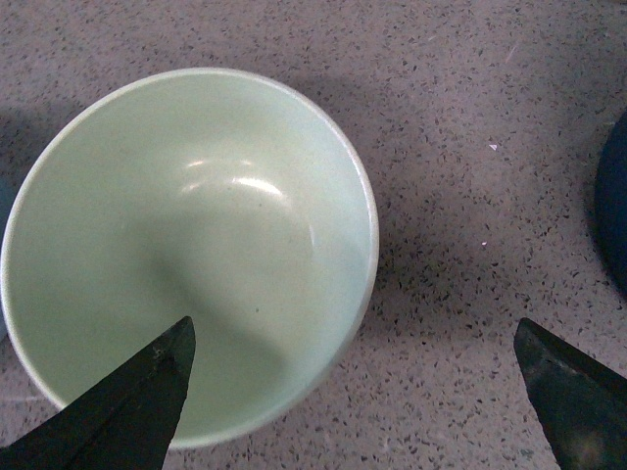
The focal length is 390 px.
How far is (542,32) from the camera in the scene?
0.20 metres

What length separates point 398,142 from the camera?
18.9 centimetres

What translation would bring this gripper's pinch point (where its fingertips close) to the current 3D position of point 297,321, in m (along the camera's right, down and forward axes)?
(-0.015, 0.013, 0.070)

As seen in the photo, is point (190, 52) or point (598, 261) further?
point (190, 52)

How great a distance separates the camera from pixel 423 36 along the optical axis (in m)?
0.20

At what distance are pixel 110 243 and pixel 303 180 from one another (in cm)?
8.5

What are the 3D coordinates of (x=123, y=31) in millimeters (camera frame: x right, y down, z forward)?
(-105, -115, 214)

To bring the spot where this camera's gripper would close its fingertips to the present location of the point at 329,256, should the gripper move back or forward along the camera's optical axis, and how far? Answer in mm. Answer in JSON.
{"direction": "forward", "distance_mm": 69}

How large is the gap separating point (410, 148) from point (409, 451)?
13.4cm

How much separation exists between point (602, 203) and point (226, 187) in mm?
167

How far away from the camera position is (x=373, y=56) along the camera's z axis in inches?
7.88

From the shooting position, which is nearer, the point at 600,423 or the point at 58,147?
the point at 600,423

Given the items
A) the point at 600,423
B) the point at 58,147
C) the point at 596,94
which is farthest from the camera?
the point at 596,94

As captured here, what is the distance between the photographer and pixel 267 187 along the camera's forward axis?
17.9cm

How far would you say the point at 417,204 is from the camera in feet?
0.59

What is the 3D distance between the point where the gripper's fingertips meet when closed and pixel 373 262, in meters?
0.03

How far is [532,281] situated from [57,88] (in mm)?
258

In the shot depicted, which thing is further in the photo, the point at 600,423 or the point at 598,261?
the point at 598,261

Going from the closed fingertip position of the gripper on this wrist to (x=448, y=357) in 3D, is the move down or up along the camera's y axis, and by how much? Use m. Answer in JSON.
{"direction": "down", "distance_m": 0.028}

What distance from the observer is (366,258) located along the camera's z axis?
0.12 m

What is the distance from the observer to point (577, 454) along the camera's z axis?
0.08 m

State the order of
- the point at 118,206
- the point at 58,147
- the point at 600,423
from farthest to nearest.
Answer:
the point at 118,206
the point at 58,147
the point at 600,423

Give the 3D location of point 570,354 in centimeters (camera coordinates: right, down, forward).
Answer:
(5.5, 2.5, 8.3)

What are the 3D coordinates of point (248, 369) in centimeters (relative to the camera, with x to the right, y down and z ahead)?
(-2.7, 5.3, 15.8)

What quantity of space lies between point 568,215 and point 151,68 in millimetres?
220

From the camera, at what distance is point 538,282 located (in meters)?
0.17

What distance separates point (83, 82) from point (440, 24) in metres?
0.19
